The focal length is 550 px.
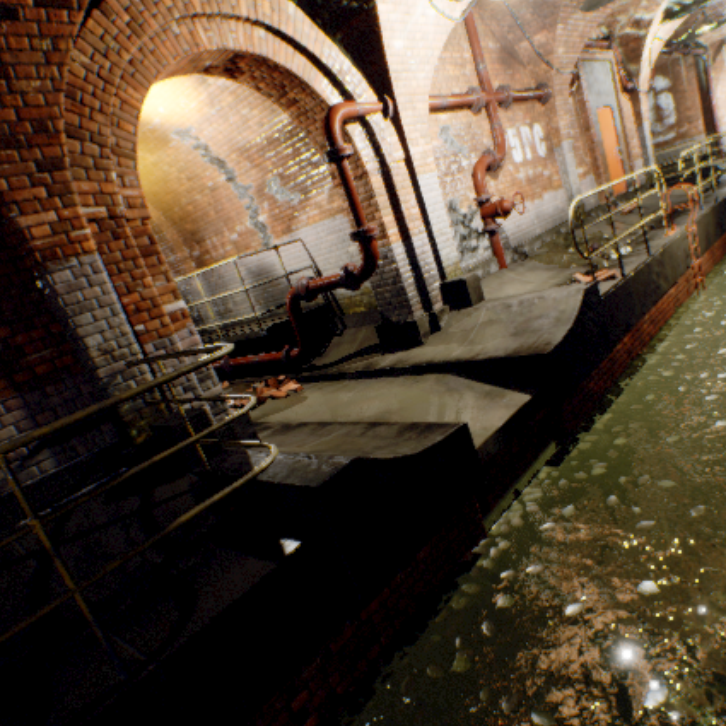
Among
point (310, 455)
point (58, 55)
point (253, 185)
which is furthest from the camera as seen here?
point (253, 185)

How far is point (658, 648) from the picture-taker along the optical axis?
6810 mm

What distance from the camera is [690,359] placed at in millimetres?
9686

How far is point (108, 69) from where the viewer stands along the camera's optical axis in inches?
205

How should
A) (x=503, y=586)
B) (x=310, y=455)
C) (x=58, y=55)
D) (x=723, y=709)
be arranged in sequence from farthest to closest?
(x=723, y=709) → (x=503, y=586) → (x=58, y=55) → (x=310, y=455)

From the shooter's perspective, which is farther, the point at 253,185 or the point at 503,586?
the point at 253,185

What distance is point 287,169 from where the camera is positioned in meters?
9.38

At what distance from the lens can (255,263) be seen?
36.9 feet

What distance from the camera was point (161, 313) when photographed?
17.6 ft

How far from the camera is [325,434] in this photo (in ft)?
18.7

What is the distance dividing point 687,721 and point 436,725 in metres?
3.89

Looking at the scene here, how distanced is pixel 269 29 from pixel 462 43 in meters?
4.13

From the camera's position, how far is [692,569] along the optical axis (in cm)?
786

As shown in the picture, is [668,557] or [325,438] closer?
[325,438]

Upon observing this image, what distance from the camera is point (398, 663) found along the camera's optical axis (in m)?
4.11

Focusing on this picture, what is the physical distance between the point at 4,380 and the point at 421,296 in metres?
5.23

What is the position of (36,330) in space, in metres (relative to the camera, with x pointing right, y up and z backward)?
(-2.63, 0.26, -4.76)

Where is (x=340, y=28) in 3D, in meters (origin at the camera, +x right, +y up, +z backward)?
(-0.24, 4.14, -6.97)

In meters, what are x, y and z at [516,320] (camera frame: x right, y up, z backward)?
(2.03, 0.55, -7.01)

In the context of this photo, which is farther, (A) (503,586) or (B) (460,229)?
(B) (460,229)

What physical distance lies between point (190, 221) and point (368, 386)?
6596mm

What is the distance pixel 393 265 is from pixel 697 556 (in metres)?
6.57

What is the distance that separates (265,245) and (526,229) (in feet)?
16.4
